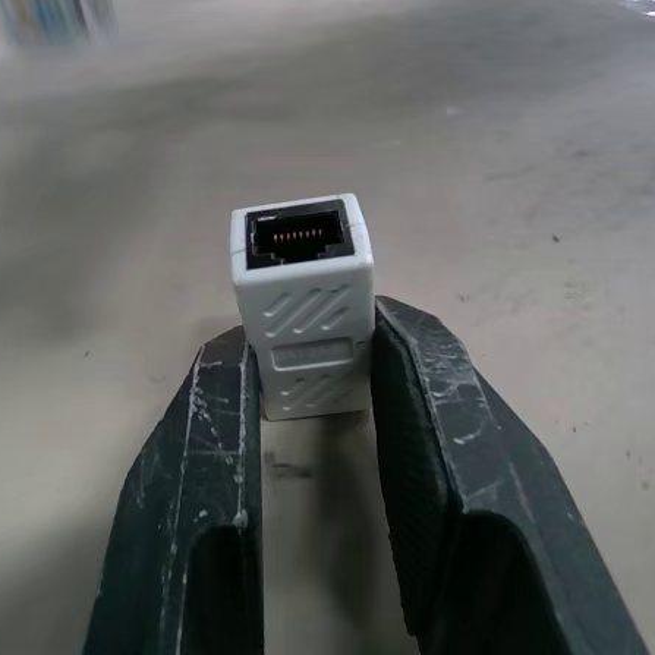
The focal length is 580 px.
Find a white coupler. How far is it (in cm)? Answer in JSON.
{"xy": [302, 296], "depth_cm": 8.4}
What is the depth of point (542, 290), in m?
0.114
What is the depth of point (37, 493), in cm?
9.5
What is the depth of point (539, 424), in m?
0.095
